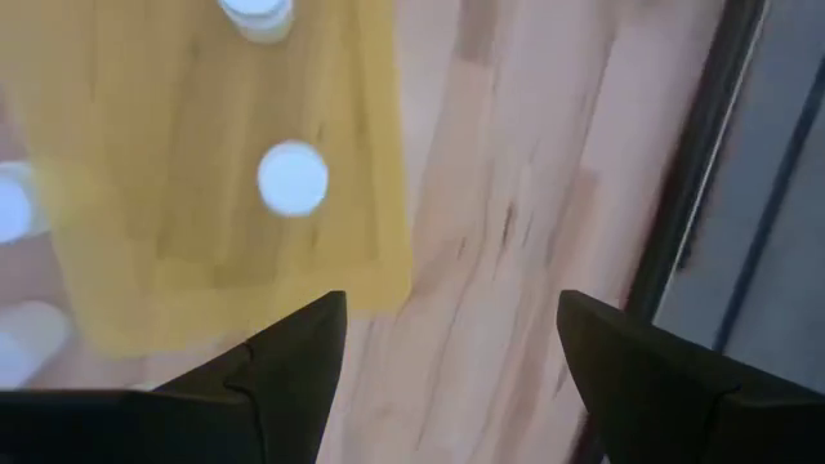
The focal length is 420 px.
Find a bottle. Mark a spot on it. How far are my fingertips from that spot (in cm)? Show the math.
Where the fingertips would meet: pixel (455, 305), depth ~ 10.9 cm
Bottle: pixel (21, 212), depth ~ 19.9 cm
Ahead = object depth - fingertip depth = 19.9 - 10.9 = 9.0 cm
Right of the fingertips ~ -20.1 cm
Down from the fingertips ~ -2.9 cm
Total distance = sqrt(ahead**2 + right**2 + down**2) = sqrt(9.0**2 + (-20.1)**2 + (-2.9)**2) = 22.2 cm
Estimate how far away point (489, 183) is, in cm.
33.3
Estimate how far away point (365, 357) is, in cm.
34.4
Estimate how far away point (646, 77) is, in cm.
34.6
